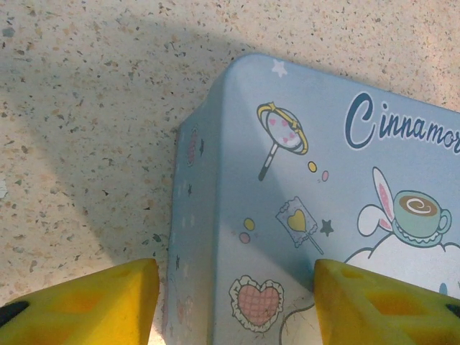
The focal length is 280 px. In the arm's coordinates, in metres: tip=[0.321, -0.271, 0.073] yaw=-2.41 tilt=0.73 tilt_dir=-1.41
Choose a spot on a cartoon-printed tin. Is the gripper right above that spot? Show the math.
Cartoon-printed tin: pixel (305, 164)
Going straight down, the gripper lands at: (233, 274)
Error right in the picture ~ 0.023 m
Error up in the picture ~ 0.037 m
Picture right, in the arm's axes = (cos(yaw), sin(yaw)) = (cos(-2.41), sin(-2.41)) = (-0.744, -0.668)
Picture up, in the arm's axes = (-sin(yaw), cos(yaw)) = (0.668, -0.744)
Move = error right * picture right + error up * picture up = 0.023 * (-0.744, -0.668) + 0.037 * (0.668, -0.744) = (0.008, -0.043) m
Goal = tip + move = (0.321, -0.271) + (0.008, -0.043) = (0.329, -0.314) m
Length of the move = sqrt(0.008**2 + (-0.043)**2) = 0.044 m
Lined up (within 0.02 m)? 0.044 >= 0.02, so no
